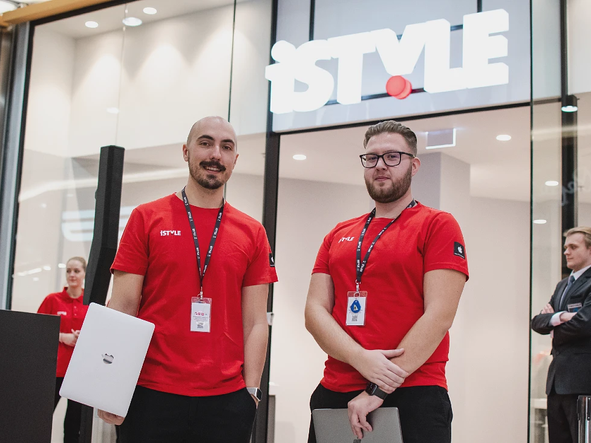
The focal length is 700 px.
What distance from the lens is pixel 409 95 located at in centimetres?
523

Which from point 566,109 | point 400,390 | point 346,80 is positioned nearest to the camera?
point 400,390

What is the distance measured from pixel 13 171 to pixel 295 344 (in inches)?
140

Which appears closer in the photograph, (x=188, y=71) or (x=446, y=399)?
(x=446, y=399)

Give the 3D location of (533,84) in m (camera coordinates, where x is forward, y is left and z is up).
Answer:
(4.28, -1.46, 0.84)

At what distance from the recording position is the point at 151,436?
2.14 meters

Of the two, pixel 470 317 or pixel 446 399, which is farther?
pixel 470 317

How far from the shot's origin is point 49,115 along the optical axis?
254 inches

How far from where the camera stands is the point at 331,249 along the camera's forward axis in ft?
7.67

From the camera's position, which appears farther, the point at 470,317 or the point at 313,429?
the point at 470,317

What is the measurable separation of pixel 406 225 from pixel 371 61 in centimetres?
346

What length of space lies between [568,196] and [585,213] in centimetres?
14

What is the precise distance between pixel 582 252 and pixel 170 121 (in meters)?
3.32

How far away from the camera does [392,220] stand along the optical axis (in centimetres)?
227

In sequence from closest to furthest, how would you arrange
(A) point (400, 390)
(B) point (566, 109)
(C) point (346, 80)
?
(A) point (400, 390) < (B) point (566, 109) < (C) point (346, 80)

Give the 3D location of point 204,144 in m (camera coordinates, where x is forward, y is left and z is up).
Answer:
(2.41, 0.31, 0.27)

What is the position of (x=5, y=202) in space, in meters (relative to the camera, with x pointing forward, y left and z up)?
(6.58, 2.74, 0.18)

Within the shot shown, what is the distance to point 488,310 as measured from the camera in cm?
851

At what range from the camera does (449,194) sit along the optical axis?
696cm

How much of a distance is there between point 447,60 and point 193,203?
3170mm

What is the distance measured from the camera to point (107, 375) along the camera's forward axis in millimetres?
2077

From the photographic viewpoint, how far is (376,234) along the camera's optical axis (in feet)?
7.38

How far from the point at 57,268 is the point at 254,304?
426 centimetres
